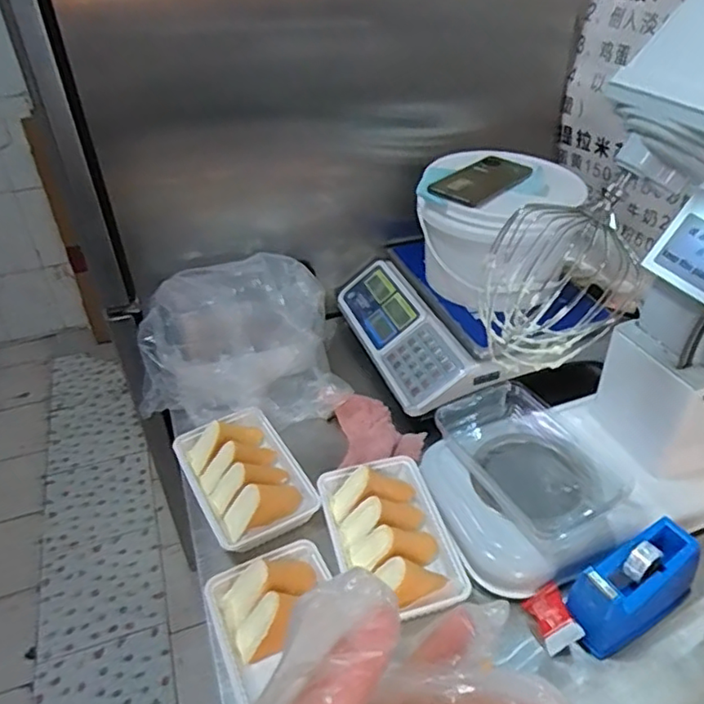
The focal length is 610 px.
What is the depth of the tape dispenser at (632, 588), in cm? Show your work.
Endpoints: (579, 626), (697, 542)
Actual size ≈ 14.7 cm
Size in pixels = sqrt((697 - 579)^2 + (626 - 542)^2) = 145 px
Distance from the camera = focal length * actual size / size in pixels = 610 * 14.7 / 145 = 61.8 cm
